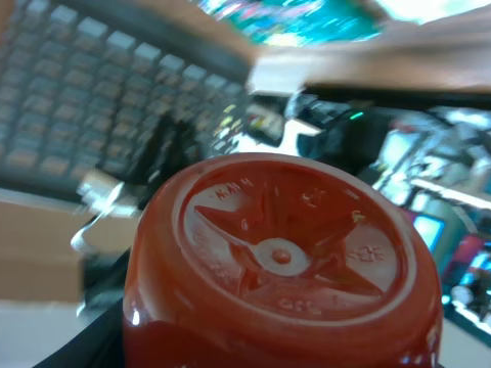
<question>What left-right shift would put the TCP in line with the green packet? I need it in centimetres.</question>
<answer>Right 3cm.</answer>
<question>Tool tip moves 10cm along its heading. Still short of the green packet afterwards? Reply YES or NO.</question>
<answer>YES.</answer>
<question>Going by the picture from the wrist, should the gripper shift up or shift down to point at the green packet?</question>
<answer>Up.</answer>
